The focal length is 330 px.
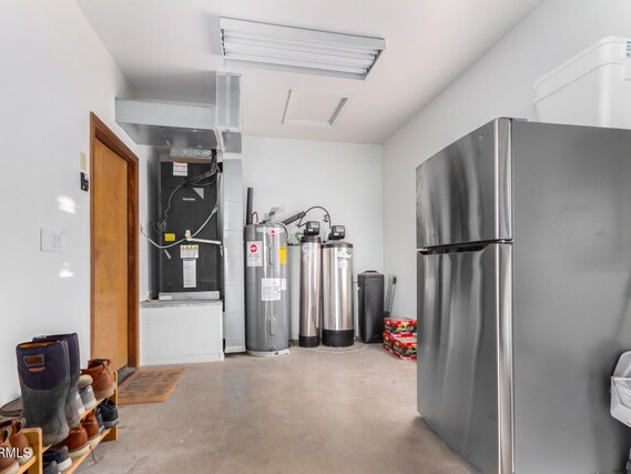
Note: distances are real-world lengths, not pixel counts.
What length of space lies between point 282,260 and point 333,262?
0.65m

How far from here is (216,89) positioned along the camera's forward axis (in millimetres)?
2909

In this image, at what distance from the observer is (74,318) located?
202 cm

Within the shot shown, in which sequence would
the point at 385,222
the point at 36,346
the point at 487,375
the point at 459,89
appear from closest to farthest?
the point at 36,346
the point at 487,375
the point at 459,89
the point at 385,222

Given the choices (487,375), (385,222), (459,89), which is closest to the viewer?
(487,375)

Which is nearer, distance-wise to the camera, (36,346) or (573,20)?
(36,346)

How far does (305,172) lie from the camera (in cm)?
456

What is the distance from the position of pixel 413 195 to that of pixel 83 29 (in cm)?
328

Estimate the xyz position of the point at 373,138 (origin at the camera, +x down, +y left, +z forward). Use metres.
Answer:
(-1.35, -0.79, 4.56)

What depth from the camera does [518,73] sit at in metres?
2.36

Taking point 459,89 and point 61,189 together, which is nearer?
point 61,189

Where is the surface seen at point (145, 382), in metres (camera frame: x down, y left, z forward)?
(1.25, 1.46, 2.82)

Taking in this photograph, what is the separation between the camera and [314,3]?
211 cm

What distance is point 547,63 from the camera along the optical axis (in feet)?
7.01

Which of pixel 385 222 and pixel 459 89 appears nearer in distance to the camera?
pixel 459 89

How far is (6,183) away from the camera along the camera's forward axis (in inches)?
55.4

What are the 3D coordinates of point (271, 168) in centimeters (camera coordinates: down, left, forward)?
(-93, 60, 446)

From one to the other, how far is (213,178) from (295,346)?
2238 millimetres

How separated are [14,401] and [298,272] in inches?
128

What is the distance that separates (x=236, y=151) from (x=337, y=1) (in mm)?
1810

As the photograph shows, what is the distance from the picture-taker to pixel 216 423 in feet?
6.91

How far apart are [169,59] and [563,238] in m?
3.01

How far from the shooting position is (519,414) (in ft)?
4.76
